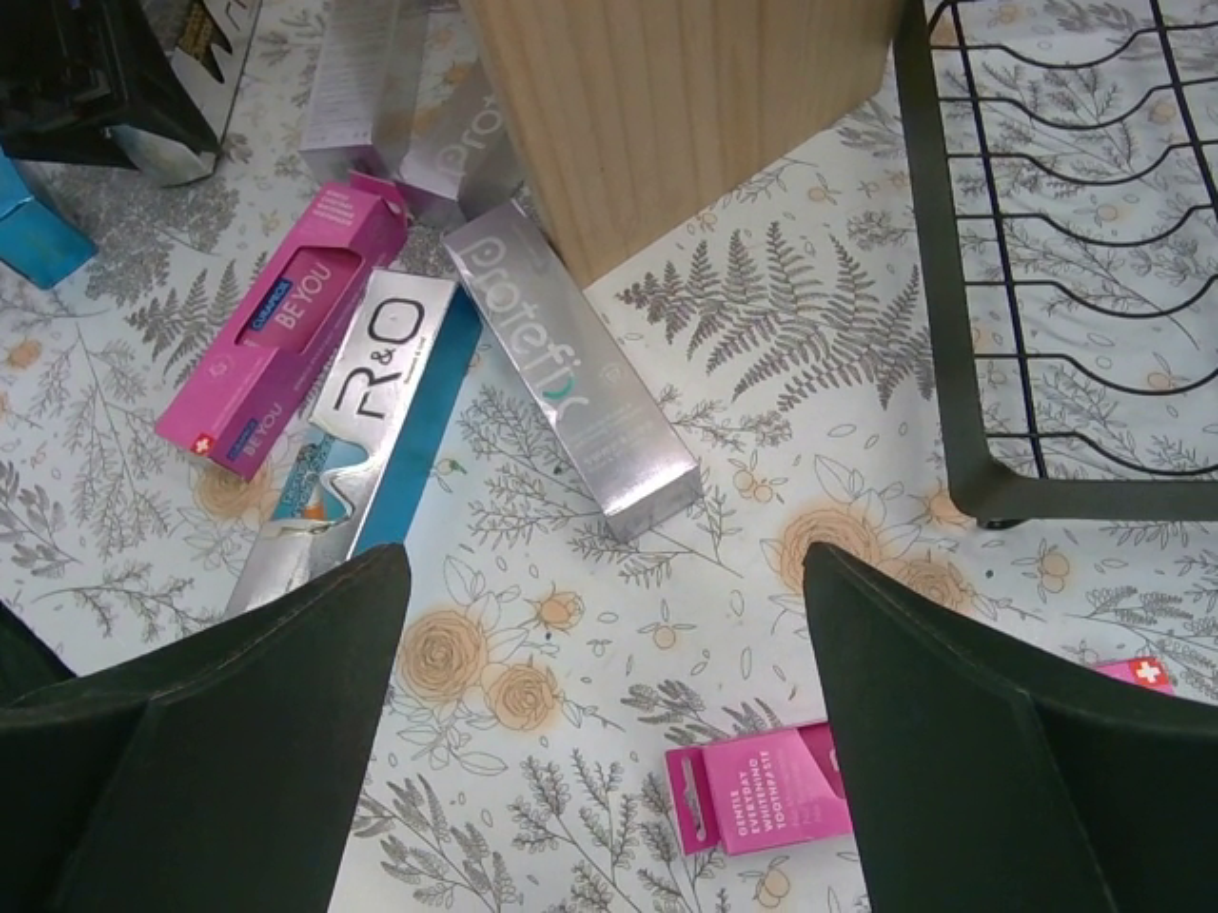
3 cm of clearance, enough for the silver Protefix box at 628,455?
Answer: no
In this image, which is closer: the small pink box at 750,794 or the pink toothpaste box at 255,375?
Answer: The small pink box is closer to the camera.
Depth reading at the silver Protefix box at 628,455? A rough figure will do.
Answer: Maybe 30 cm.
